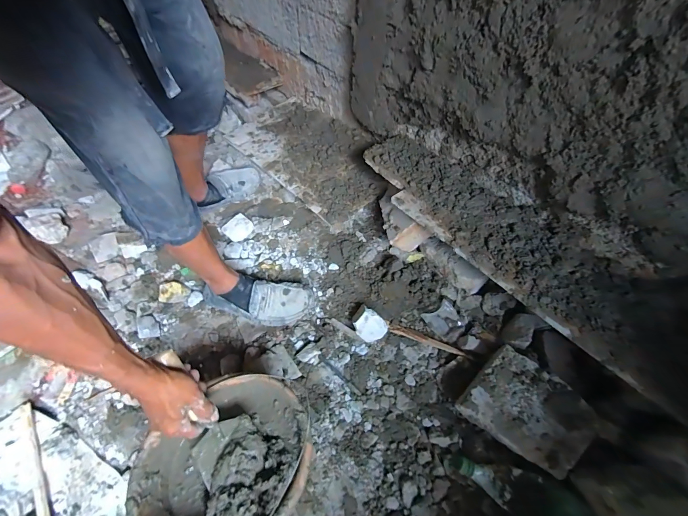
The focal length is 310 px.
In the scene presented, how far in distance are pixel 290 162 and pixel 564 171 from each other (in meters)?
0.719

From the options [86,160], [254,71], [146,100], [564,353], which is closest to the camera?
[146,100]

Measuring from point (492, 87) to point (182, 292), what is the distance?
847 millimetres

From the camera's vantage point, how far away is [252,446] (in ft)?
1.605

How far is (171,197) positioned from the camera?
0.489 metres

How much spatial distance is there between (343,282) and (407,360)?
252mm

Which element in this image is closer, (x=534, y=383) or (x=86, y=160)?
(x=86, y=160)

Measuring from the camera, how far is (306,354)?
2.358ft

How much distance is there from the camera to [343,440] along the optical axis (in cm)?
64.4

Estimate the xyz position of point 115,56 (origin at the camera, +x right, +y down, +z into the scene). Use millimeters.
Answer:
(-279, -247, 378)

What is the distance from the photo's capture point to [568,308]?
23.55 inches

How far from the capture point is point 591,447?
576 millimetres

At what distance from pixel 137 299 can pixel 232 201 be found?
36.8 centimetres

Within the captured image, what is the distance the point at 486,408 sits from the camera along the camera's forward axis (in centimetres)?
60.7

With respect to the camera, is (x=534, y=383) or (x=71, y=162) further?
(x=71, y=162)

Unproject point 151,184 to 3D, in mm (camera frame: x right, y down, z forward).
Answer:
(-285, -109, 457)

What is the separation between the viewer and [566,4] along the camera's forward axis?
0.468 meters

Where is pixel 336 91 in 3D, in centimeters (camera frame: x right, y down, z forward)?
(-2.5, -54.1, 100.4)

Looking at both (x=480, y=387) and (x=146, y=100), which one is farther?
(x=480, y=387)

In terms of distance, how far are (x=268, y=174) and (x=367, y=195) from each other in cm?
34.1

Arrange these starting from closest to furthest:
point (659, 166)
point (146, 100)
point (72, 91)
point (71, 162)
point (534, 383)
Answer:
point (72, 91)
point (146, 100)
point (659, 166)
point (534, 383)
point (71, 162)

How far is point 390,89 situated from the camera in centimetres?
79.9

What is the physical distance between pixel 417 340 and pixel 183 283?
620 mm
